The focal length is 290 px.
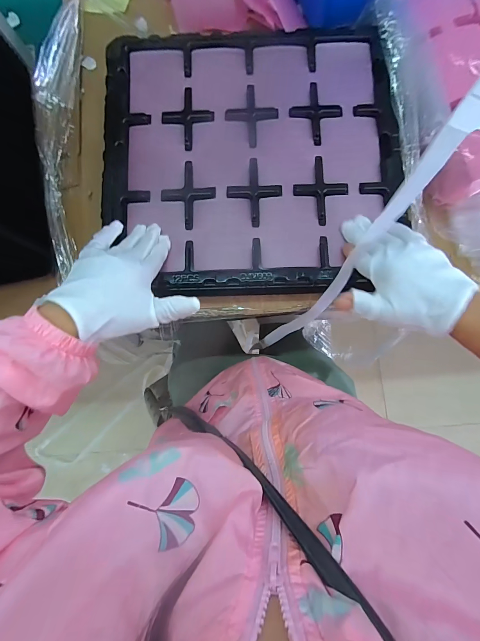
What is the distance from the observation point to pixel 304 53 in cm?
38.4

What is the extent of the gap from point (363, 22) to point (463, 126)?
293 millimetres

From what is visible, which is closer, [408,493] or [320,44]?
[408,493]

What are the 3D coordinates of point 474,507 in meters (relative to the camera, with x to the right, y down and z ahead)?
(0.132, 0.105, 0.164)

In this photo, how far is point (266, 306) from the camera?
0.387 metres

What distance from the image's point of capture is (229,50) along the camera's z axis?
38.7cm

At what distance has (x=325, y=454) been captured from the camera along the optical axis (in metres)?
0.224

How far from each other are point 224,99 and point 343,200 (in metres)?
0.204

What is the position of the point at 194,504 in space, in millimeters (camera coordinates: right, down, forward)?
(-32, 129, 203)

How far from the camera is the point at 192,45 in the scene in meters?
0.384

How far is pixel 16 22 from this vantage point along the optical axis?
0.478m

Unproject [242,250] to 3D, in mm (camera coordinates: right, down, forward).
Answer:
(4, -86, 354)

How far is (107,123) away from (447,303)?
1.444 ft

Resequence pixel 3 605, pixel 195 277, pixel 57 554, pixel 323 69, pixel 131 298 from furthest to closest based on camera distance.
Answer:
pixel 323 69
pixel 195 277
pixel 131 298
pixel 57 554
pixel 3 605

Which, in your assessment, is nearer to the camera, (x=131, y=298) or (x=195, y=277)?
(x=131, y=298)

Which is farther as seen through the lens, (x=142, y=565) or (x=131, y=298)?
(x=131, y=298)

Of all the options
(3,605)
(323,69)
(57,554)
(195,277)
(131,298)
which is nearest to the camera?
(3,605)

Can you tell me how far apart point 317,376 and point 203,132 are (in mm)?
426

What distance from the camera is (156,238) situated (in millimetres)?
349

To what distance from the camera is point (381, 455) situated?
0.195 meters

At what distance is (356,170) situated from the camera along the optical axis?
36.3 cm

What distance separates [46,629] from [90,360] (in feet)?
0.581

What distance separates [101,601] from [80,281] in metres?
0.226
